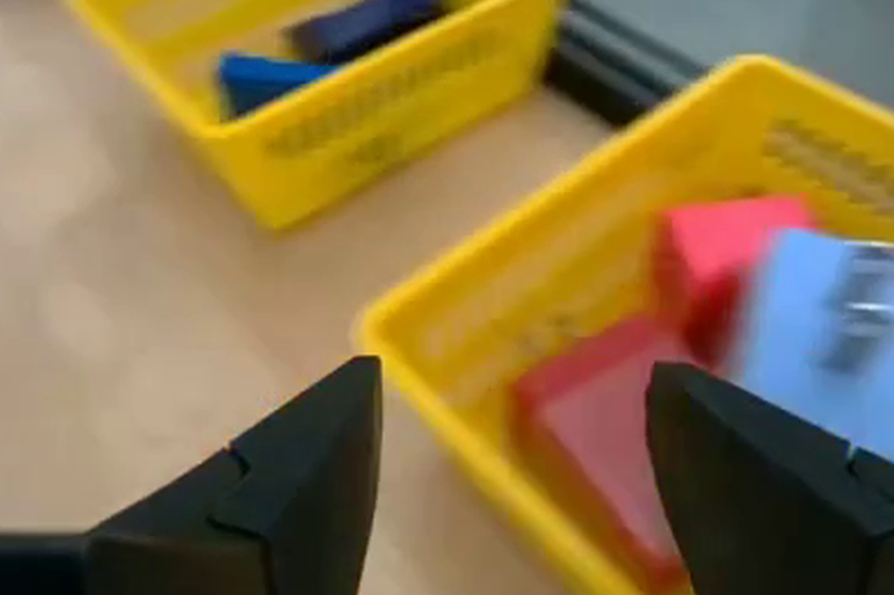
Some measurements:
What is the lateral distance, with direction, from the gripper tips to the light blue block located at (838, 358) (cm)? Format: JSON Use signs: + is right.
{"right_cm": 7.8}

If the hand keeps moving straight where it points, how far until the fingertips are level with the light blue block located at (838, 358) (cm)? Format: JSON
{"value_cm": 4.9}

